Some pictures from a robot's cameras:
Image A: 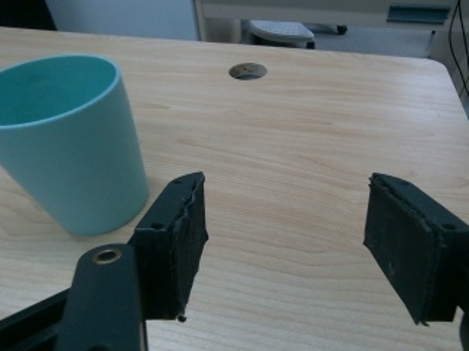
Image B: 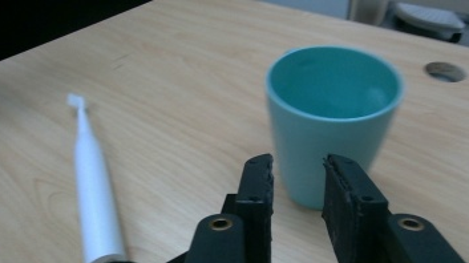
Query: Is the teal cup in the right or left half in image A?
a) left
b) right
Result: a
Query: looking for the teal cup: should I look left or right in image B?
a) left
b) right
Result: b
